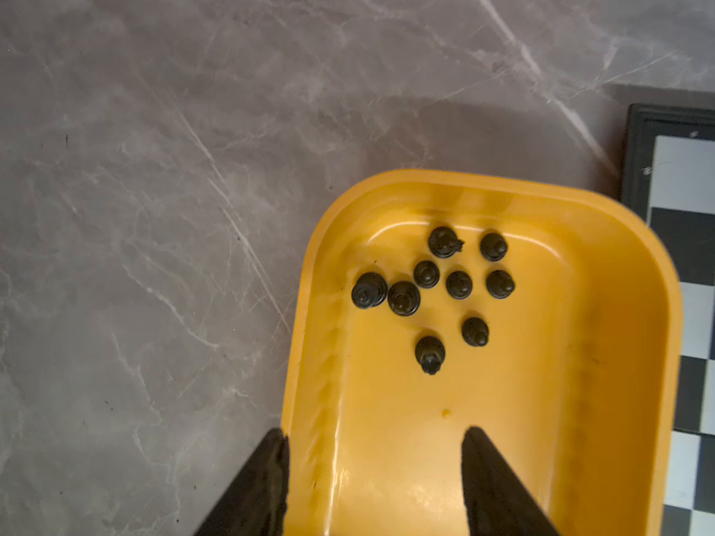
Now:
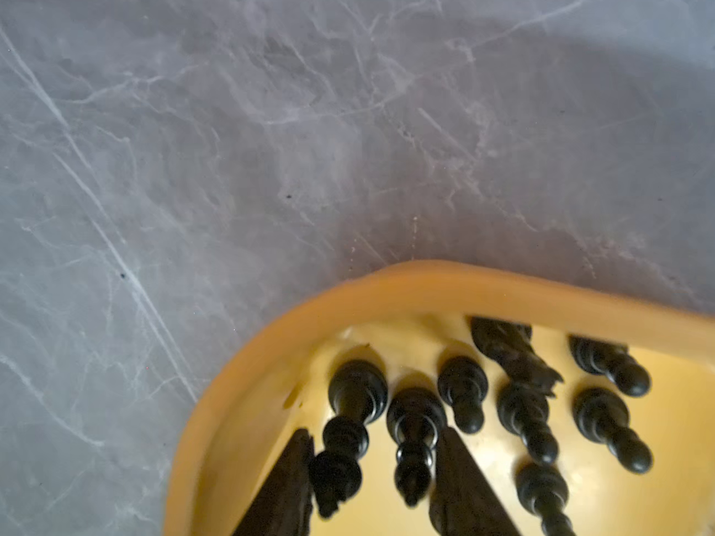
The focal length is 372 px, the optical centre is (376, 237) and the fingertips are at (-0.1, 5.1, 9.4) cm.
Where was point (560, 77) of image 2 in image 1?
[459, 120]
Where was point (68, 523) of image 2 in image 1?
[191, 405]
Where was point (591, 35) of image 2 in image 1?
[470, 101]
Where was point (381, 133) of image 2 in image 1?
[376, 152]
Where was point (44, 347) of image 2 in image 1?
[188, 286]
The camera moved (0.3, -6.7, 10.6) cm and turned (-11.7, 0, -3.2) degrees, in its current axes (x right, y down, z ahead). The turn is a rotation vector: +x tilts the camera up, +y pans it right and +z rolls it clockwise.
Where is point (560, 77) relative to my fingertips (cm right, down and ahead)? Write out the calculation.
In image 1: (459, 120)
Lens distortion: small
With the camera's turn undone = (459, 120) rotated by (11.7, 0, 3.2) degrees = (476, 35)
Disparity in x = 476 - 560 = -84 px
Pixels from centre = 476 - 376 = 100 px
Depth = (focal length * move right - pixels from centre * move ahead) / disparity = (372 * 0.3 - 100 * 10.6) / (-84) = (111.6 - 1060) / (-84) = -948.4 / (-84) = 11.3 cm
Right of the camera: about 5.6 cm
Down from the camera: about -4.6 cm
Offset = (right, down, depth) - fingertips = (5.6, -4.6, 11.3) - (-0.1, 5.1, 9.4) = (5.7, -9.7, 1.9) cm
Between the fingers? no
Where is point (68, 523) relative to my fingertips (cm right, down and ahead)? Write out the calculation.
In image 1: (191, 405)
Lens distortion: small
With the camera's turn undone = (191, 405) rotated by (11.7, 0, 3.2) degrees = (196, 311)
Disparity in y = 311 - 523 = -212 px
Pixels from centre = 311 - 237 = 74 px
Depth = (focal length * move down - pixels from centre * move ahead) / disparity = (372 * (-6.7) - 74 * 10.6) / (-212) = (-2492.4 - 784.4) / (-212) = -3276.8 / (-212) = 15.5 cm
Right of the camera: about -12.9 cm
Down from the camera: about 11.2 cm
Offset = (right, down, depth) - fingertips = (-12.9, 11.2, 15.5) - (-0.1, 5.1, 9.4) = (-12.8, 6.1, 6.1) cm
Between the fingers? no
